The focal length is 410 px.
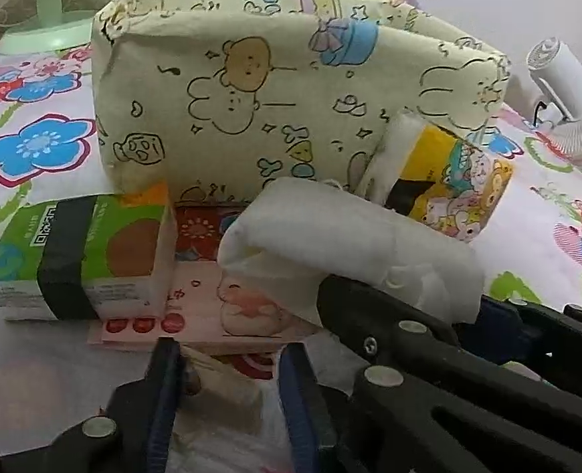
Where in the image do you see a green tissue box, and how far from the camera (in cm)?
(83, 259), 13.1 cm

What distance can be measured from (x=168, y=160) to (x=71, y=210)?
4.9cm

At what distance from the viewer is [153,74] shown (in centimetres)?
14.5

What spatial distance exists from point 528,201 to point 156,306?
0.268 meters

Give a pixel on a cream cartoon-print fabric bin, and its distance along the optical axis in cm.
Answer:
(289, 90), 16.7 cm

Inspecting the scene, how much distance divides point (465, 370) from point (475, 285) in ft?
0.169

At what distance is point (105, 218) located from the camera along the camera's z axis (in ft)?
0.479

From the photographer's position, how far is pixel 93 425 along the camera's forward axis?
71mm

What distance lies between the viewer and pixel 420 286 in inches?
4.52

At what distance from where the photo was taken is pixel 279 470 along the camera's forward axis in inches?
4.55

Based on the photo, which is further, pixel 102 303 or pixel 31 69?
pixel 31 69

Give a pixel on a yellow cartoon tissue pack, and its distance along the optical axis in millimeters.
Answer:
(451, 184), 170 millimeters

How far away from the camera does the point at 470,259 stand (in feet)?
0.388

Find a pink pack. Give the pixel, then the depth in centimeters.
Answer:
[195,312], 14.7 centimeters

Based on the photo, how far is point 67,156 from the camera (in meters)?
0.227

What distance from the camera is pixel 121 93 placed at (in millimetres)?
148

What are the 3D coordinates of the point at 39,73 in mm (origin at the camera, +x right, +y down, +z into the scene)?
(-249, -171, 338)

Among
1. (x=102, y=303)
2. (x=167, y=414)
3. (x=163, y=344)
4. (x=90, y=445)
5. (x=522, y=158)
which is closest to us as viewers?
(x=90, y=445)

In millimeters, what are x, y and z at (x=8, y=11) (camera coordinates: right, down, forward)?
(-437, -373, 474)

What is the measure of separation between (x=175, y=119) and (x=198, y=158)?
0.023 m

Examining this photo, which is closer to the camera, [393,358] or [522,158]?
[393,358]
